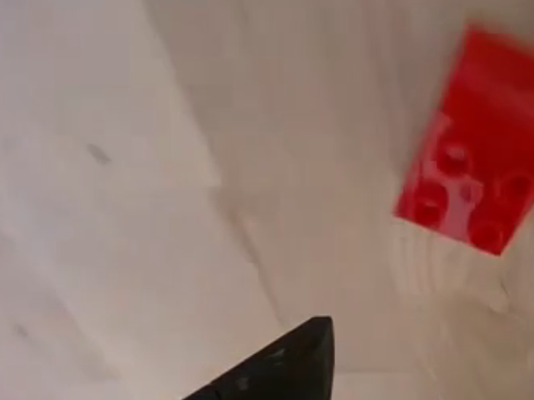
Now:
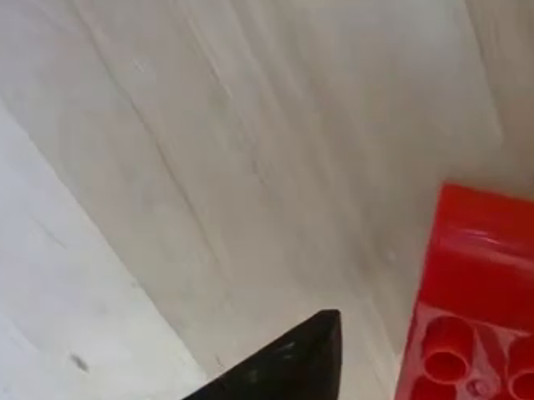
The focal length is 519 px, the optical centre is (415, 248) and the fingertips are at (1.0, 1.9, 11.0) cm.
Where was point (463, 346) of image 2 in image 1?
[465, 154]
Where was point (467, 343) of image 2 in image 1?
[468, 153]
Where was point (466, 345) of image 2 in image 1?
[467, 153]
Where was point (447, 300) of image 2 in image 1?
[458, 116]
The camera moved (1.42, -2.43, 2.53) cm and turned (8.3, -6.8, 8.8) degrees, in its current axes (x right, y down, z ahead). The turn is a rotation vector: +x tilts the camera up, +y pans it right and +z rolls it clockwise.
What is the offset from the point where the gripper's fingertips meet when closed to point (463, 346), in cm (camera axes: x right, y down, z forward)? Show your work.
Match in image 1: (465, 154)
Lens distortion: small
With the camera's turn undone = (465, 154) rotated by (-8.3, 6.8, -8.8) degrees = (517, 218)
Parallax in y = 218 − 346 = -128 px
Pixels from centre = 218 − 248 = -30 px
Depth = (focal length × move down − pixels from centre × move ahead) / parallax = (519 × (-2.43) − (-30) × 2.53) / (-128) = (-1261.17 − (-75.9)) / (-128) = -1185.27 / (-128) = 9.3 cm
Right of the camera = (x − centre x) × depth / focal length = (463 − 415) × 9.3 / 519 = 0.9 cm
Down from the camera = (y − centre y) × depth / focal length = (346 − 248) × 9.3 / 519 = 1.8 cm
From the fingertips = (right, down, depth) − fingertips = (0.9, 1.8, 9.3) − (1.0, 1.9, 11.0) = (-0.1, -0.1, -1.7) cm
Is that point where the fingertips would close? yes
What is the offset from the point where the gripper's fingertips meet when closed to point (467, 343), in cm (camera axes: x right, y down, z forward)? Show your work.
Match in image 1: (468, 153)
Lens distortion: small
With the camera's turn undone = (468, 153) rotated by (-8.3, 6.8, -8.8) degrees = (520, 216)
Parallax in y = 216 − 343 = -127 px
Pixels from centre = 216 − 248 = -32 px
Depth = (focal length × move down − pixels from centre × move ahead) / parallax = (519 × (-2.43) − (-32) × 2.53) / (-127) = (-1261.17 − (-80.96)) / (-127) = -1180.21 / (-127) = 9.3 cm
Right of the camera = (x − centre x) × depth / focal length = (467 − 415) × 9.3 / 519 = 0.9 cm
Down from the camera = (y − centre y) × depth / focal length = (343 − 248) × 9.3 / 519 = 1.7 cm
From the fingertips = (right, down, depth) − fingertips = (0.9, 1.7, 9.3) − (1.0, 1.9, 11.0) = (-0.1, -0.2, -1.7) cm
Is that point where the fingertips would close? yes
